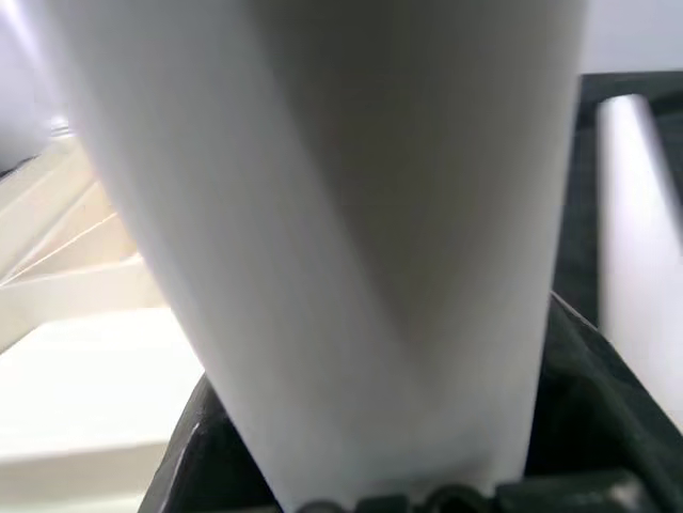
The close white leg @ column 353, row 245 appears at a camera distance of 5 centimetres.
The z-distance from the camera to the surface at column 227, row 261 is 5 centimetres.
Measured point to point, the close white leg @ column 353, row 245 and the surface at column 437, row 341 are 2 centimetres apart.
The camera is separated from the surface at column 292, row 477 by 6 centimetres.
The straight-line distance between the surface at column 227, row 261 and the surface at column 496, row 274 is 3 centimetres.
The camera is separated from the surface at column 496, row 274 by 6 centimetres.
